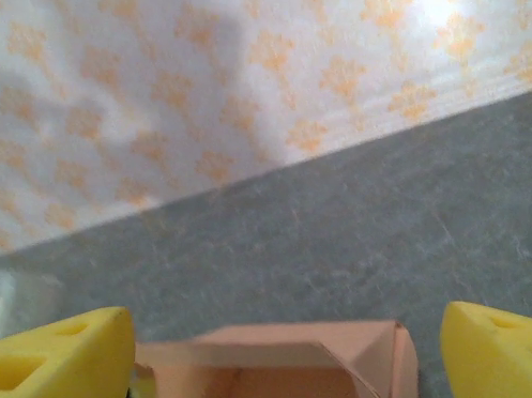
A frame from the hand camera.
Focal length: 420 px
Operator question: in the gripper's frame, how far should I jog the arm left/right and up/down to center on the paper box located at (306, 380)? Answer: 1.7 cm right; 21.4 cm down
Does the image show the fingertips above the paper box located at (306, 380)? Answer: yes
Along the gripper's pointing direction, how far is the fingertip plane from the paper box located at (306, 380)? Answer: 14.5 cm
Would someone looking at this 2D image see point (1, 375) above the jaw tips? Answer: no
